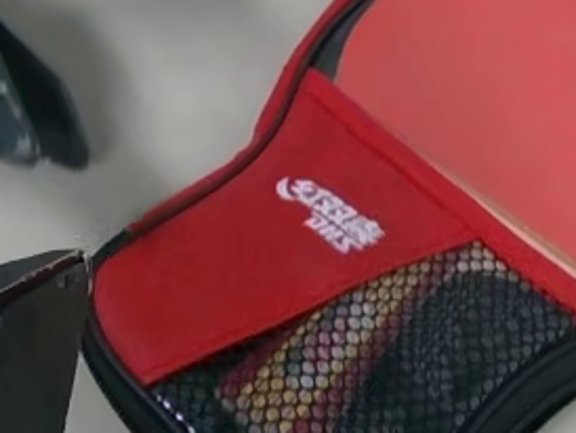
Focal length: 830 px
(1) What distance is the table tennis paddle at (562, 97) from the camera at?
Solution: ~0.297 m
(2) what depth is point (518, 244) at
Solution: ~0.254 m
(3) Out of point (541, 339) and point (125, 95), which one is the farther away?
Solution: point (125, 95)
